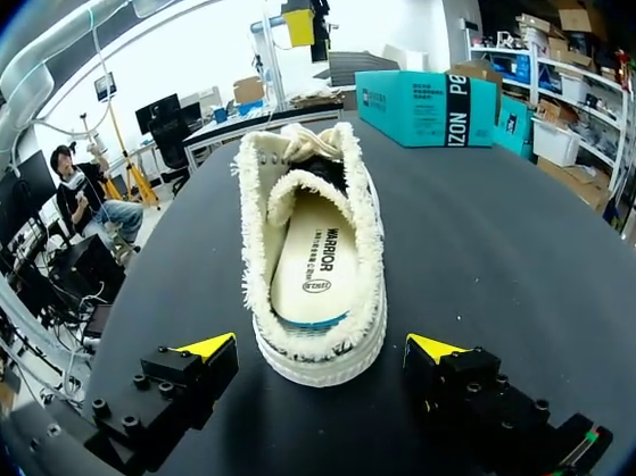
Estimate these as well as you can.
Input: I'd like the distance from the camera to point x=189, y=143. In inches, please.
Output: Its depth is about 46.8 inches.
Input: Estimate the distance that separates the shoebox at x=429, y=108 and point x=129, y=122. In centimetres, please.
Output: Roughly 400.0 centimetres in a straight line.
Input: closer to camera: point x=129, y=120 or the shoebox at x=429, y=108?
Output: The shoebox at x=429, y=108, it seems.
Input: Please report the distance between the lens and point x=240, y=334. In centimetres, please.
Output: I'd say 14.9 centimetres.
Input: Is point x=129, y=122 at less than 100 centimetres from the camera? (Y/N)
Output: N.
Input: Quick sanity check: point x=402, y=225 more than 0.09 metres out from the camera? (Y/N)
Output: Y.
